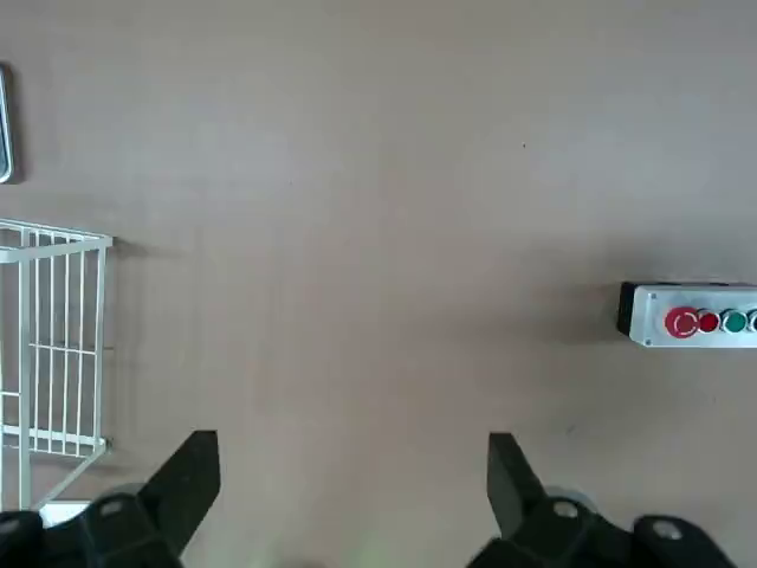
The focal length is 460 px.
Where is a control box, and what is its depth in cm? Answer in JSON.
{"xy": [660, 314], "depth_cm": 54.7}
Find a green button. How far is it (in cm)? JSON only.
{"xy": [735, 320], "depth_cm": 54.3}
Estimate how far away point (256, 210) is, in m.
0.591
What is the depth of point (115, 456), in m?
0.660
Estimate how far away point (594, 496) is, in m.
0.669
